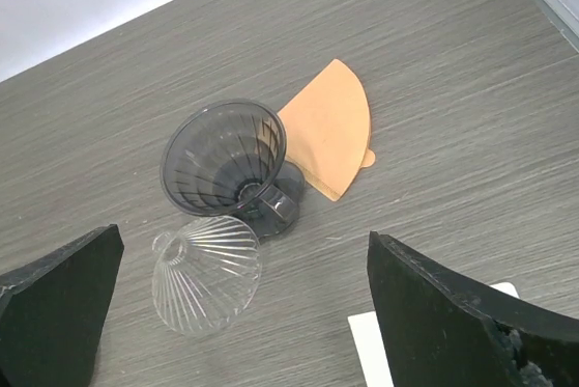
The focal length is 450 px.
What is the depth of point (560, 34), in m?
0.387
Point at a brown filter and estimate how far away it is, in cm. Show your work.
Location: (331, 128)
Endpoints: (298, 165), (367, 99)
Size in the image = √((367 − 298)² + (165 − 99)²) = 95 px
Real size ≈ 8.9 cm
Distance from the camera = focal length × real size / size in the image = 450 × 8.9 / 95 = 42.2 cm
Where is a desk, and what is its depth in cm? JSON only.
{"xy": [482, 65], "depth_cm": 39.9}
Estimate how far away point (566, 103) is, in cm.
35.7
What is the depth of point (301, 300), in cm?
35.7
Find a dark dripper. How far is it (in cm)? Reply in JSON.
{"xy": [223, 159], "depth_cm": 40.1}
